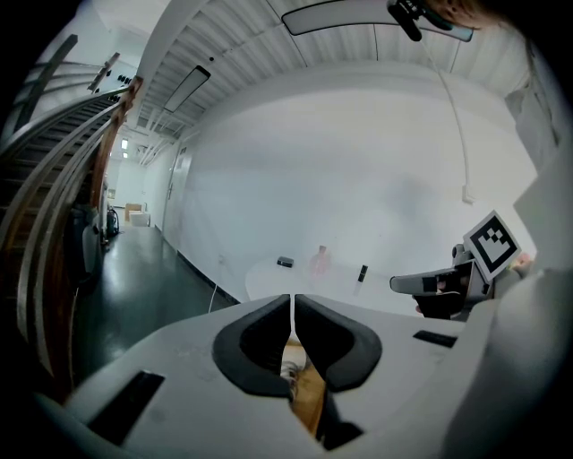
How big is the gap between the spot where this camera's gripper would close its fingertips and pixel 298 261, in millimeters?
541

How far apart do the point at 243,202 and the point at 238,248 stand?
16.11 inches

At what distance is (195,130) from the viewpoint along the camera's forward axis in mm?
1811

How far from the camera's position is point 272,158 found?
1.00m

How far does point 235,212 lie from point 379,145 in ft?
3.94

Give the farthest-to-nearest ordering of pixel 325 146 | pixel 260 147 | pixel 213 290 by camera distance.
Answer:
pixel 213 290, pixel 260 147, pixel 325 146

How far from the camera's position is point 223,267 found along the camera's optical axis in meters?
1.24

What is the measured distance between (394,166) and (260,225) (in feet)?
3.21

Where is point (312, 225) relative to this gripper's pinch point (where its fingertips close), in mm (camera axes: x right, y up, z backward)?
(143, 78, -736)

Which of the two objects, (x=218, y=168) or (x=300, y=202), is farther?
(x=218, y=168)

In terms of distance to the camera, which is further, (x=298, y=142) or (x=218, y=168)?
(x=218, y=168)

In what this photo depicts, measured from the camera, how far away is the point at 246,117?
3.898 ft

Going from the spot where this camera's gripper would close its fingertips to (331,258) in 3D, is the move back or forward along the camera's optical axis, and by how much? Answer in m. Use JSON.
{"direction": "forward", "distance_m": 0.676}

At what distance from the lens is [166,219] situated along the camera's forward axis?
214.2 centimetres

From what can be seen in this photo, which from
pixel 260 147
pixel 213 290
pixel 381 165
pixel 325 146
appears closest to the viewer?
pixel 381 165

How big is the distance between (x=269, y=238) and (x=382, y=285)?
0.77 m

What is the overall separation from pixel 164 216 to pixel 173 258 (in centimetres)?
126.1

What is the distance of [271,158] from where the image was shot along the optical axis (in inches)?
39.73

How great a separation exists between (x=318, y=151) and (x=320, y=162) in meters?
0.09

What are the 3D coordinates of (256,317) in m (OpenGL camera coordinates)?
(-0.019, -0.052, -0.071)

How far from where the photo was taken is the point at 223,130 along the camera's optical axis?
4.497ft

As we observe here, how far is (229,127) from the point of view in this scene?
1314 mm

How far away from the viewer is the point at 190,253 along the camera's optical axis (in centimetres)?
158.5

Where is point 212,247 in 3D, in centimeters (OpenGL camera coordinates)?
(-81.4, -19.7, -132.5)

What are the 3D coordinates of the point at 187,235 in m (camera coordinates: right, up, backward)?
(-1.411, -0.083, -1.627)

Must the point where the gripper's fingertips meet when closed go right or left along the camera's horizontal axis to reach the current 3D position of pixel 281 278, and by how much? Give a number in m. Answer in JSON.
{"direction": "left", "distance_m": 0.033}

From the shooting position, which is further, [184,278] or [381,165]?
[184,278]
